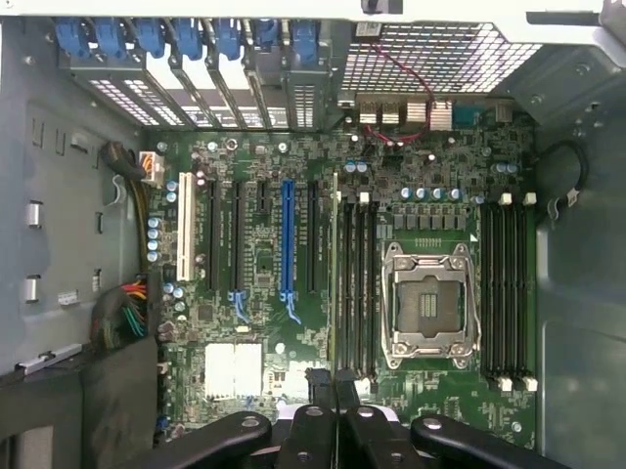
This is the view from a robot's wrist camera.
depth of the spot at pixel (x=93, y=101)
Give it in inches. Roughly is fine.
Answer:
around 10 inches
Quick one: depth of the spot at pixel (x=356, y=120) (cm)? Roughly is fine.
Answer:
around 32 centimetres
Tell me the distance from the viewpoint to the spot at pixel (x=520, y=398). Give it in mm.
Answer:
around 317 millimetres
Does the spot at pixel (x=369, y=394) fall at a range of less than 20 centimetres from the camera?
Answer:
no
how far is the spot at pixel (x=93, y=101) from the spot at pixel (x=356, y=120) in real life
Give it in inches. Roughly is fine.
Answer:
around 8 inches
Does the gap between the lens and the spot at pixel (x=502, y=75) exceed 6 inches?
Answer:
yes
